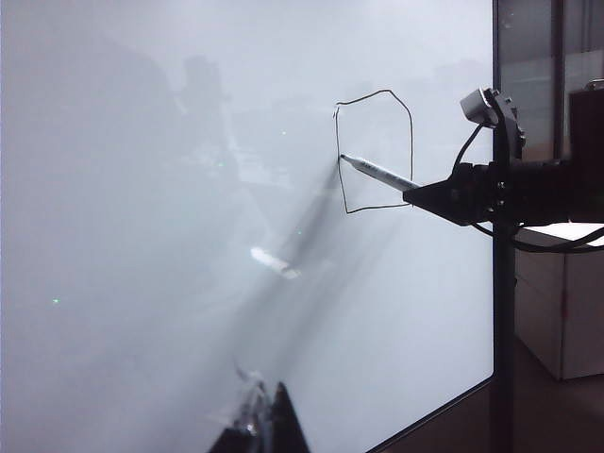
**Question:** distance left right from fingers to the whiteboard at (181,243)? Reply in plain English.
**Answer:** The lateral move that lines the hand up with the whiteboard is 12.8 centimeters to the left.

**Question:** Find the depth of the whiteboard. Reply in plain English.
**Answer:** The estimated depth of the whiteboard from the camera is 44.8 centimeters.

